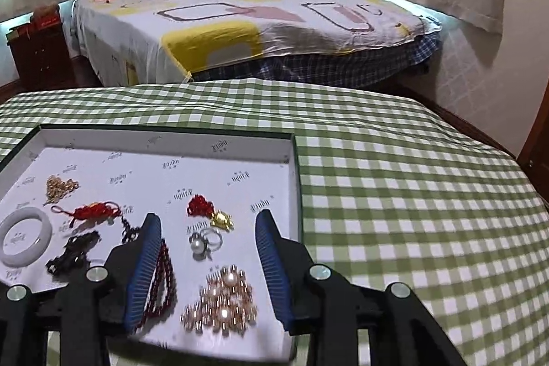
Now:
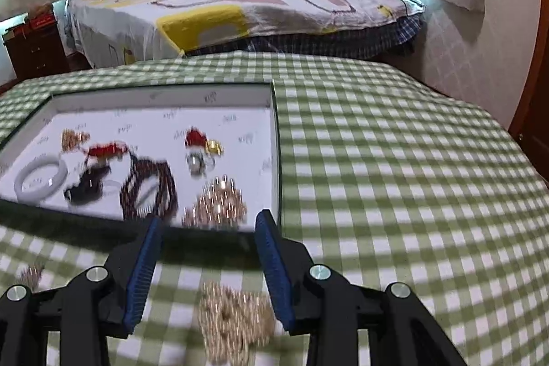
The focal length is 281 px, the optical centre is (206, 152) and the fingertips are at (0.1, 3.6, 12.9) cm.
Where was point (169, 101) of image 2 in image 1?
[171, 147]
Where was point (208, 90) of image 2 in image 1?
[216, 138]
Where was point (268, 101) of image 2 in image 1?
[286, 156]
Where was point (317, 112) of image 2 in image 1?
[340, 157]
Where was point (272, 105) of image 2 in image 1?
[291, 160]
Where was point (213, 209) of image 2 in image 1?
[218, 311]
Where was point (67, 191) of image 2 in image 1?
[49, 264]
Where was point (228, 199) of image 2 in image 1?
[236, 298]
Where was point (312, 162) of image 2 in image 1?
[332, 217]
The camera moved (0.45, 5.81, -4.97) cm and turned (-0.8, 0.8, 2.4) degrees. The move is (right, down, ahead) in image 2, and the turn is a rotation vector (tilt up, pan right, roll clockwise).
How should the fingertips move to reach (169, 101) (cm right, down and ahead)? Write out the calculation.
Same point in image 1: (171, 147)
Lens distortion: small
Without the rotation = (171, 147) rotated by (0.8, -0.8, -2.4) degrees = (167, 145)
Parallax in y = 145 - 101 = 44 px
Pixels from centre = 145 - 152 = -7 px
Depth = (focal length × move down - pixels from centre × move ahead) / parallax = (281 × 5.81 - (-7) × (-4.97)) / 44 = (1632.61 - 34.79) / 44 = 1597.82 / 44 = 36.3 cm
Right of the camera = (x - centre x) × depth / focal length = (169 - 206) × 36.3 / 281 = -4.8 cm
Down from the camera = (y - centre y) × depth / focal length = (101 - 152) × 36.3 / 281 = -6.6 cm
Offset = (right, down, depth) - fingertips = (-4.8, -6.6, 36.3) - (0.1, 3.6, 12.9) = (-4.9, -10.2, 23.4) cm
If I closed now, would that point be between the fingertips? no
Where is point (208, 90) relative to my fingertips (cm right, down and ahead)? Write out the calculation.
Same point in image 1: (216, 138)
Lens distortion: small
Without the rotation = (216, 138) rotated by (0.8, -0.8, -2.4) degrees = (211, 134)
Parallax in y = 134 - 90 = 44 px
Pixels from centre = 134 - 152 = -18 px
Depth = (focal length × move down - pixels from centre × move ahead) / parallax = (281 × 5.81 - (-18) × (-4.97)) / 44 = (1632.61 - 89.46) / 44 = 1543.15 / 44 = 35.1 cm
Right of the camera ≈ 0.3 cm
Down from the camera ≈ -7.9 cm
Offset = (right, down, depth) - fingertips = (0.3, -7.9, 35.1) - (0.1, 3.6, 12.9) = (0.2, -11.5, 22.2) cm
If I closed now, would that point be between the fingertips? no
